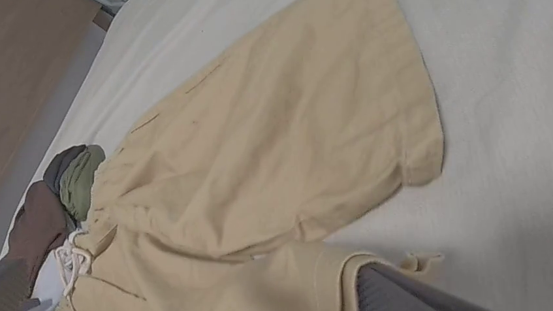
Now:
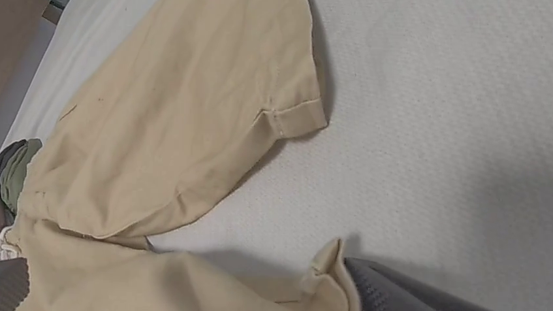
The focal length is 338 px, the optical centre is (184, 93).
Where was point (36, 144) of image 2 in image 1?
[98, 151]
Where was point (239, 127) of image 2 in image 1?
[369, 172]
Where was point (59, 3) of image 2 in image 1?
[110, 9]
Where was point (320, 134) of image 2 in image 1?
[434, 182]
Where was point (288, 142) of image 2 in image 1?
[405, 186]
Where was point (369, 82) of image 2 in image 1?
[476, 146]
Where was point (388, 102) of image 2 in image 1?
[491, 163]
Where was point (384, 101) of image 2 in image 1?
[488, 162]
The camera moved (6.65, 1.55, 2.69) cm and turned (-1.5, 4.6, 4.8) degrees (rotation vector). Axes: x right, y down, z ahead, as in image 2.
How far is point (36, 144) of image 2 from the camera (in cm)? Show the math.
In image 1: (98, 151)
Lens distortion: too large to triangulate
Estimated depth ≈ 58.0 cm
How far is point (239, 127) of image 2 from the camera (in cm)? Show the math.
In image 1: (369, 172)
Lens distortion: too large to triangulate
Estimated depth ≈ 15.0 cm
